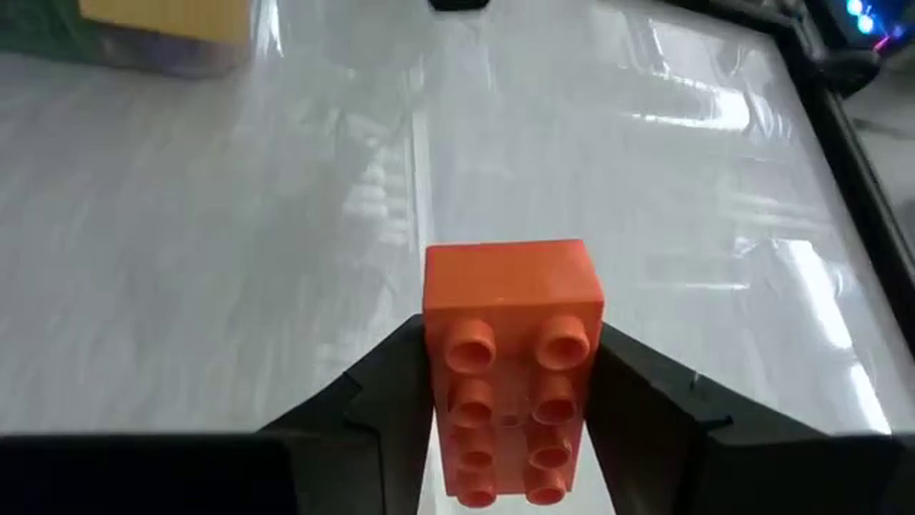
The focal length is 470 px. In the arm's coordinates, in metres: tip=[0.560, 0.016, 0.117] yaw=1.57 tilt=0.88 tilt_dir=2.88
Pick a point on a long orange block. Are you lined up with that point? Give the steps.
Long orange block: pixel (511, 344)
Going straight down, the gripper lands at: (502, 336)
Offset right in the picture ≈ -0.006 m
Offset up in the picture ≈ -0.008 m
Picture right, in the arm's axes = (cos(yaw), sin(yaw)) = (cos(1.57), sin(1.57)) = (0.001, 1.000)
Picture up, in the arm's axes = (-sin(yaw), cos(yaw)) = (-1.000, 0.001)
Move = offset right × picture right + offset up × picture up = -0.006 × (0.001, 1.000) + (-0.008) × (-1.000, 0.001) = (0.008, -0.006) m
Goal = tip + move = (0.560, 0.016) + (0.008, -0.006) = (0.568, 0.010) m
Length of the move = √(0.008² + (-0.006)²) = 0.010 m
Lined up (within 0.02 m)? 0.010 < 0.02, so yes
